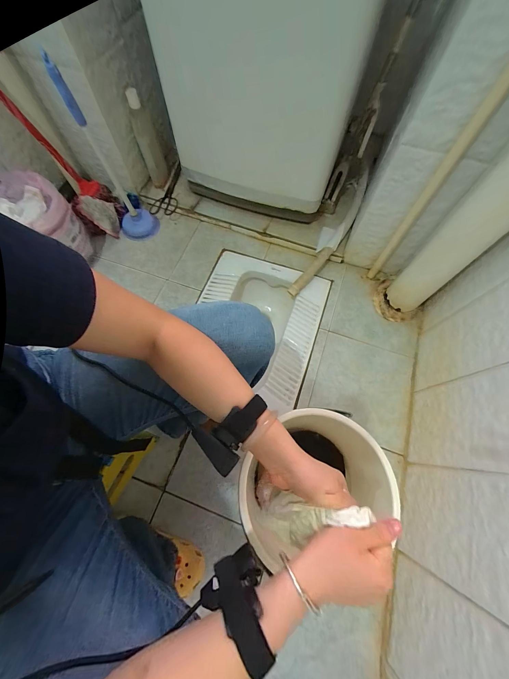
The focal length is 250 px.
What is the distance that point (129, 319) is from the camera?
0.274 m

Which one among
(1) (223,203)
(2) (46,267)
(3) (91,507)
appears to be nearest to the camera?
(2) (46,267)

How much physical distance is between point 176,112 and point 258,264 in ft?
1.824

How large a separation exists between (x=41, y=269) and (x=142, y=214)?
2.834 ft

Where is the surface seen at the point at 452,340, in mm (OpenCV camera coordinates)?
(526, 3, 675)

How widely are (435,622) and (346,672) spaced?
240mm

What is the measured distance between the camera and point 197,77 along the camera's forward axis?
0.628m

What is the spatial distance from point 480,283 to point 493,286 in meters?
0.057

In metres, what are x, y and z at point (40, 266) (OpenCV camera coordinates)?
(-0.185, -0.063, 0.219)

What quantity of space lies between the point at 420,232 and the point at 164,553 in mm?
1058

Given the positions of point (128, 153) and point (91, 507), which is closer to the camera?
point (91, 507)

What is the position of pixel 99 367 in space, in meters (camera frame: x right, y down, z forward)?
(-0.245, 0.044, 0.399)

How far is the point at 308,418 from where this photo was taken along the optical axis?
1.813ft

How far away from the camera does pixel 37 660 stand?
261 millimetres

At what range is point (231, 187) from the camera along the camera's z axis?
889 mm

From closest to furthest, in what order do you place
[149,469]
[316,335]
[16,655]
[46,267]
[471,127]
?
[46,267], [16,655], [471,127], [149,469], [316,335]

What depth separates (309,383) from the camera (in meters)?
0.782

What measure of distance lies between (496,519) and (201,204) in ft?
3.856

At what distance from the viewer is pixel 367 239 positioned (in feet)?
2.744

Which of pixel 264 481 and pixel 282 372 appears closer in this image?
pixel 264 481

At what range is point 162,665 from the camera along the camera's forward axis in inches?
8.60

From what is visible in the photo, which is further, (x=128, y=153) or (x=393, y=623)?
(x=128, y=153)

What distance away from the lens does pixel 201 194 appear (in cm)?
98.9
